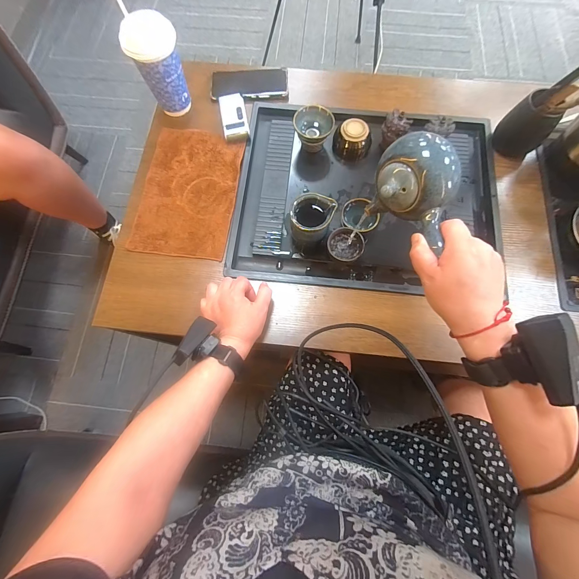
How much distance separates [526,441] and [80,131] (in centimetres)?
165.4

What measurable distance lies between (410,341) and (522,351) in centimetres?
22.6

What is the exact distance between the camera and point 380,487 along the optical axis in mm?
346

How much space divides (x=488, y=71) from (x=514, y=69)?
11.3cm

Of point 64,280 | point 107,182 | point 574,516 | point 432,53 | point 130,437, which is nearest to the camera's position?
point 574,516

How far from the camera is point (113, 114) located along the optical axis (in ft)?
4.129

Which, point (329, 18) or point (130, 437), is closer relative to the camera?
point (130, 437)

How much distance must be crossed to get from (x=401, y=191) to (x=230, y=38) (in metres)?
1.553

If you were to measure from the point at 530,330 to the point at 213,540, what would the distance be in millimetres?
305

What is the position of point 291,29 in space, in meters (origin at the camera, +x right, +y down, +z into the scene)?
(0.010, -1.215, 1.360)

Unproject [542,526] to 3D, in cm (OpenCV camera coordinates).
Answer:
(21.6, 20.3, 24.9)

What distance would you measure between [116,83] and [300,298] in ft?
4.868

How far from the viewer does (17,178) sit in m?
0.634

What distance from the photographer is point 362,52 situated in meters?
1.311

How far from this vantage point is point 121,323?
48.0 cm

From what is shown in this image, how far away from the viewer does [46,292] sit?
0.991m

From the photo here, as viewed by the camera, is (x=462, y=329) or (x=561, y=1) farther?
(x=561, y=1)

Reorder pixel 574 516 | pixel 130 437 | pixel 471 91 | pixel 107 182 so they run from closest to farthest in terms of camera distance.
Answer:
pixel 574 516 → pixel 130 437 → pixel 471 91 → pixel 107 182

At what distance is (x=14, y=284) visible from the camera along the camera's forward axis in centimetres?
87.0

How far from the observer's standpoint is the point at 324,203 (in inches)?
17.97

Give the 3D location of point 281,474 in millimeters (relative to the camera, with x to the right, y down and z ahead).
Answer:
(-10, 224, 353)

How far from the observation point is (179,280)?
19.87 inches

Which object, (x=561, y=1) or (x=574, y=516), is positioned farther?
(x=561, y=1)
